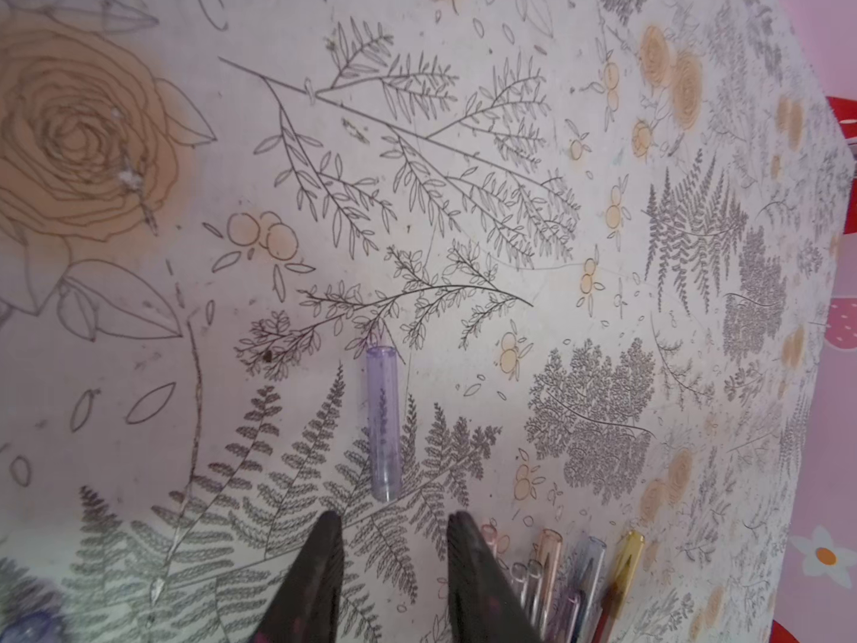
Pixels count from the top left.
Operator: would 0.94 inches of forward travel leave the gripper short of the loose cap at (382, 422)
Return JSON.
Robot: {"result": true}
